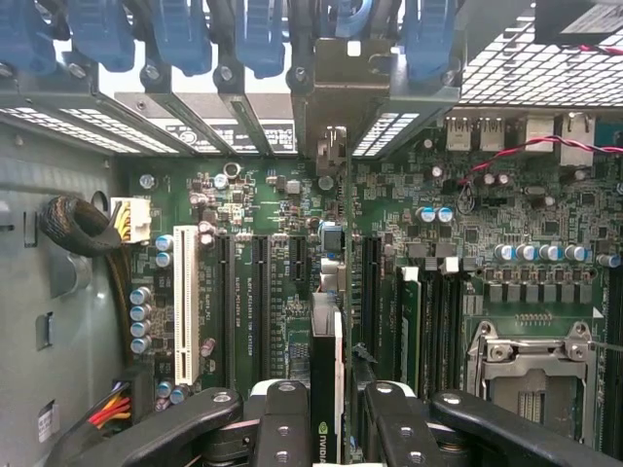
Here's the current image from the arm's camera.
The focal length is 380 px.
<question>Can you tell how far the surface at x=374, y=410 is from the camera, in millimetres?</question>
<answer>95 millimetres.</answer>
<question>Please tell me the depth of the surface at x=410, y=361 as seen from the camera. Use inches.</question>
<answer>8.2 inches.</answer>
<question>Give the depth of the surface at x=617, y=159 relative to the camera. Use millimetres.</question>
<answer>216 millimetres.</answer>
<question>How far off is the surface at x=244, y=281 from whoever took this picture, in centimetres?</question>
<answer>21.6 centimetres.</answer>
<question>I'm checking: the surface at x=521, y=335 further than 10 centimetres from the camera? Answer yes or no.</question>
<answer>Yes.</answer>
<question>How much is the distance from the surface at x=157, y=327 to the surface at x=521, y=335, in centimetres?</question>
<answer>20.9 centimetres.</answer>
